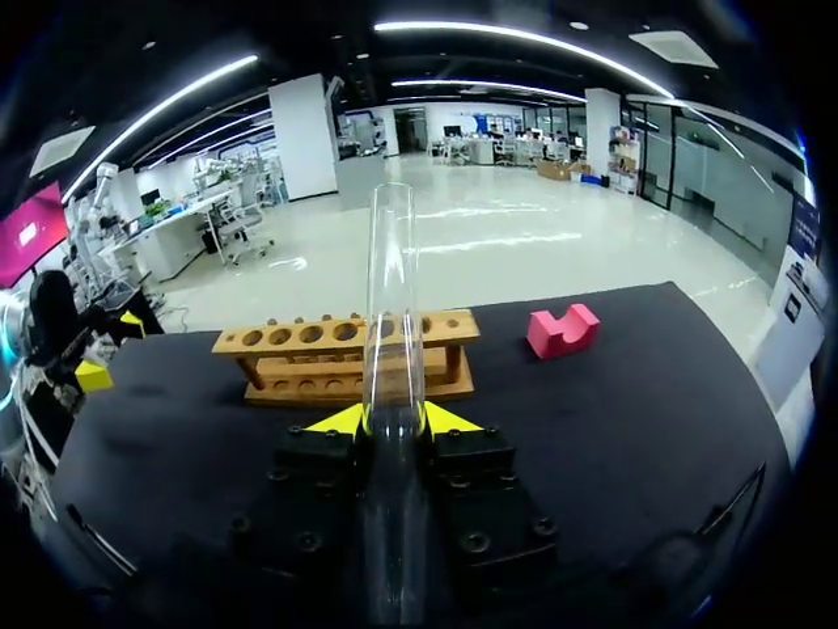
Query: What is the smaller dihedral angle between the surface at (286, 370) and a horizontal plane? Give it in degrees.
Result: ~5°
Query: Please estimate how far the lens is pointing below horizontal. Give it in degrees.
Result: ~37°
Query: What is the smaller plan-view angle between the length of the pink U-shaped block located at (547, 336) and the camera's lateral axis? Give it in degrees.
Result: ~9°
